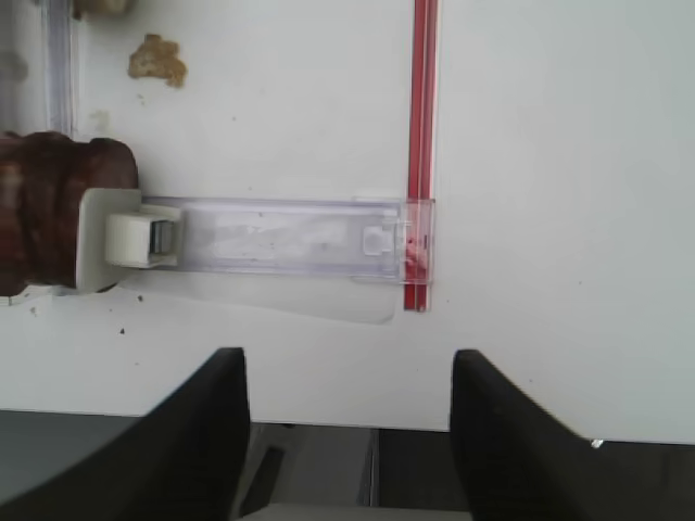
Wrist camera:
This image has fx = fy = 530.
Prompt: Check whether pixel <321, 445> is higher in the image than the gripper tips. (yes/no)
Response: No.

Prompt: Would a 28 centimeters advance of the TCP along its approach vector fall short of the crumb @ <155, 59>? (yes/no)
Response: No.

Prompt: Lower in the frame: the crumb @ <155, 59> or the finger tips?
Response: The finger tips.

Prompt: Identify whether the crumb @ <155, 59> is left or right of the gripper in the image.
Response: left

